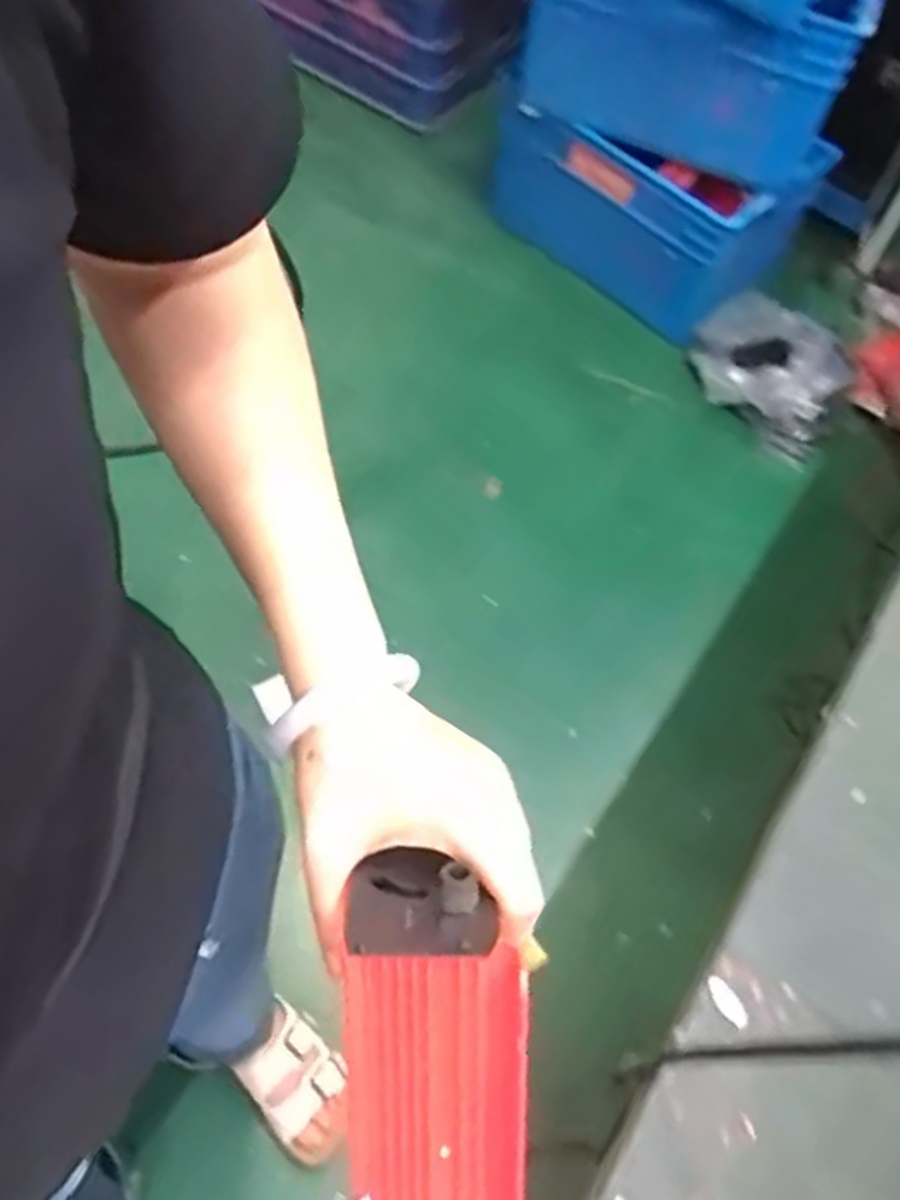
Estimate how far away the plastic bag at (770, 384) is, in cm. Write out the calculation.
Opposite edges: (695, 328), (832, 414)
Real size ≈ 30.1 cm
Apparent size = √((832 - 695)² + (414 - 328)²) = 162 px
Focal length ≈ 970 px
Distance from the camera = focal length × real size / apparent size = 970 × 30.1 / 162 = 180.2 cm
